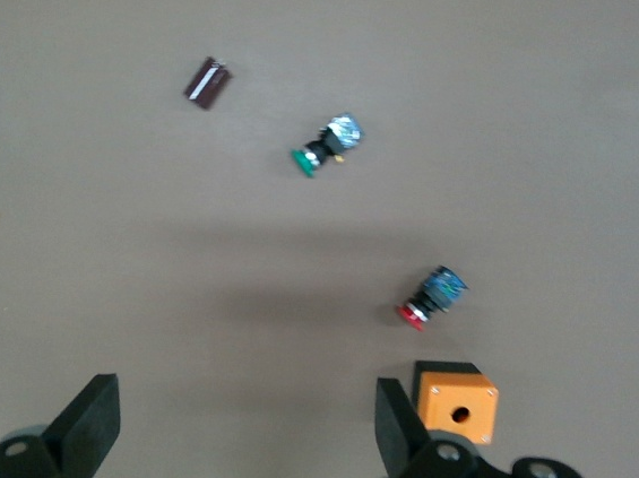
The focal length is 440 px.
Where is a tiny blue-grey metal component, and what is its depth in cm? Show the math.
Position in the image: (343, 132)
Edges: (301, 168), (357, 123)
Span in the image = sqrt((357 - 301)^2 + (168 - 123)^2) = 72 px
Real span: about 8.0 cm
Distance from the camera = focal length * real span / span in the image = 440 * 8.0 / 72 = 48.9 cm
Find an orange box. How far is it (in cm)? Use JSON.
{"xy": [456, 401], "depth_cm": 49.6}
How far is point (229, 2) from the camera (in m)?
0.488
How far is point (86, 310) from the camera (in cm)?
55.2
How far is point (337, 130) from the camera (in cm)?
48.2
